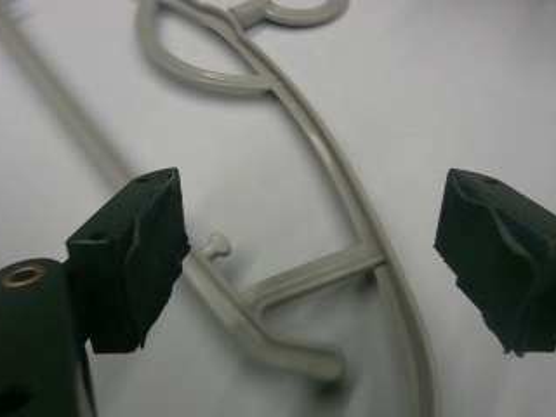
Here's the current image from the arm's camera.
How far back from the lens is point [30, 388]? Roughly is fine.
Approximately 50 millimeters.

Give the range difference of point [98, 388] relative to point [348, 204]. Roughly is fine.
Approximately -32 millimeters.

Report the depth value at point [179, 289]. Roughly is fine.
Approximately 150 millimeters.

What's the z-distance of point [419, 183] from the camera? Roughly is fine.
Approximately 169 millimeters.

